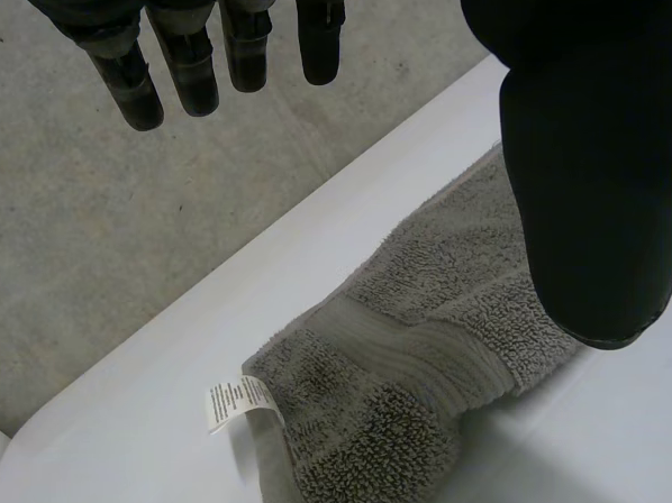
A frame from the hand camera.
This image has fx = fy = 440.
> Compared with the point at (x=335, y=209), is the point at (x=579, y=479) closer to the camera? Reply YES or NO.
YES
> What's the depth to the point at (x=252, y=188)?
Around 26.0 inches
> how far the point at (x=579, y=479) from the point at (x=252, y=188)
Around 22.7 inches
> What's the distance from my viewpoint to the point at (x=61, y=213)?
Around 22.3 inches
